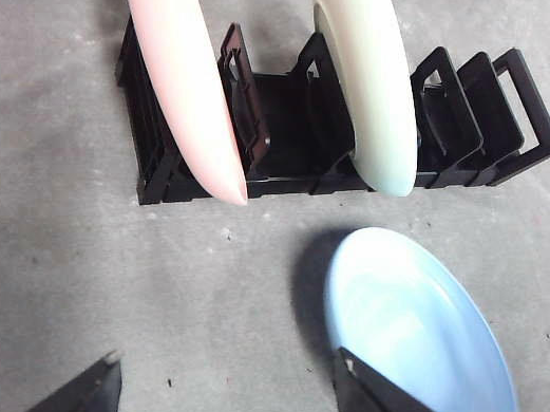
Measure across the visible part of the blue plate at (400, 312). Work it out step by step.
Actual span ≈ 19.0 cm
Edges: (331, 267), (511, 382)
Apparent span = √((511 - 331)² + (382 - 267)²) = 214 px
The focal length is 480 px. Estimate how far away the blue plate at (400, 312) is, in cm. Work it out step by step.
Depth = focal length × actual span / apparent span = 480 × 19.0 / 214 = 42.6 cm
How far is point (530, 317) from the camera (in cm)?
48.1
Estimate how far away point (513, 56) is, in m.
0.497
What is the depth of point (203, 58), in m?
0.260
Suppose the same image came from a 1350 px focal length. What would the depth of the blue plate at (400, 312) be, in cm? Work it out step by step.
Depth = focal length × actual span / apparent span = 1350 × 19.0 / 214 = 119.9 cm
